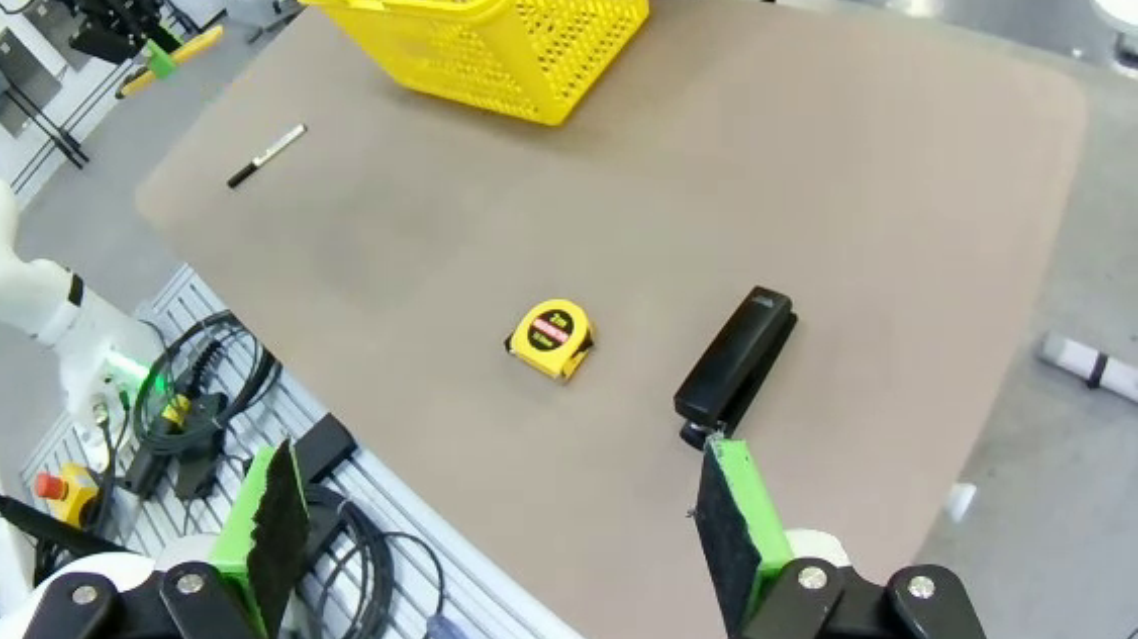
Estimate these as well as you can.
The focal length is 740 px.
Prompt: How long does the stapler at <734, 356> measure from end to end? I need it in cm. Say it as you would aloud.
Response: Twelve centimetres.

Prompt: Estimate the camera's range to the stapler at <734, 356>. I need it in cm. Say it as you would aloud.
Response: Forty-six centimetres.

